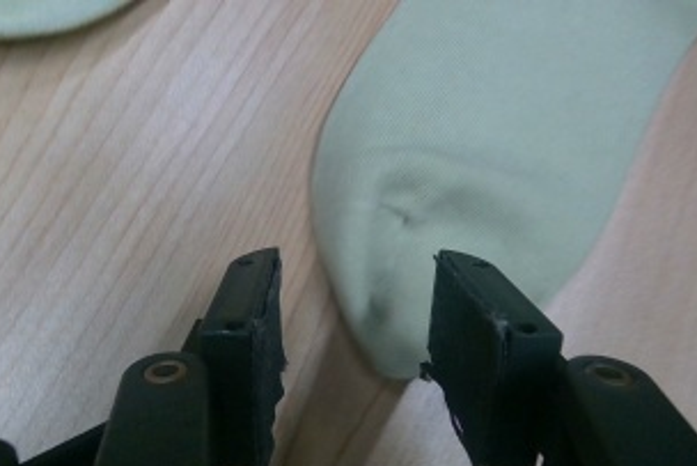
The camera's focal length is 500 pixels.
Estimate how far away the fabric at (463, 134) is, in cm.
13.3
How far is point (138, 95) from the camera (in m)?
0.128
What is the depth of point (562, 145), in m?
0.133
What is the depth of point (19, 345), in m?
0.112
